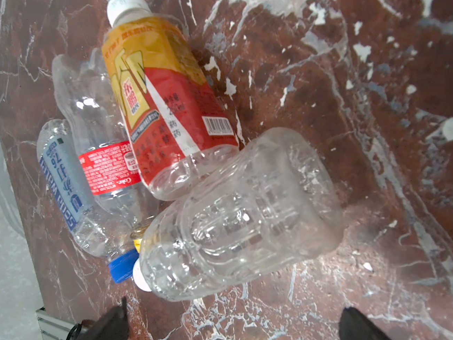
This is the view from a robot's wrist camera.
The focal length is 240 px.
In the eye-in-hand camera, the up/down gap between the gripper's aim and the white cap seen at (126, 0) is 12 centimetres up.
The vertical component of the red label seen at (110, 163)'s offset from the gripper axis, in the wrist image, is 2 centimetres up.
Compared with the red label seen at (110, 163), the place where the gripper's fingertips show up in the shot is lower.
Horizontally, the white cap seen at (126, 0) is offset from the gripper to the left.
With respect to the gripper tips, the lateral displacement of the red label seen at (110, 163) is 9 centimetres to the left.
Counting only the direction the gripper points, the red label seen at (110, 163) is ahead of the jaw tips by 10 centimetres.
